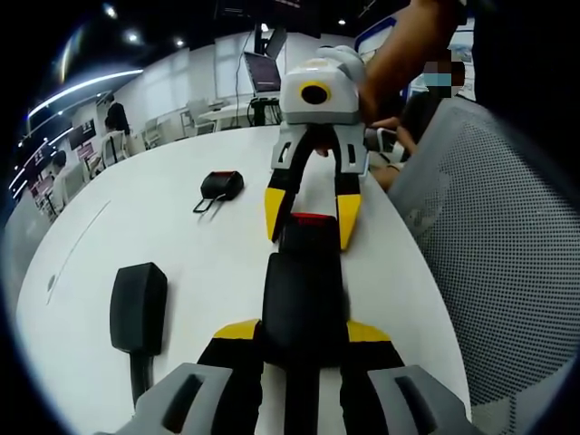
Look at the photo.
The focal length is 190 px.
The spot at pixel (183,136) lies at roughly 326.2 centimeters from the camera.
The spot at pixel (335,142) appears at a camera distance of 19.3 centimeters.
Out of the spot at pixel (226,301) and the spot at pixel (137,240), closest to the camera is the spot at pixel (226,301).
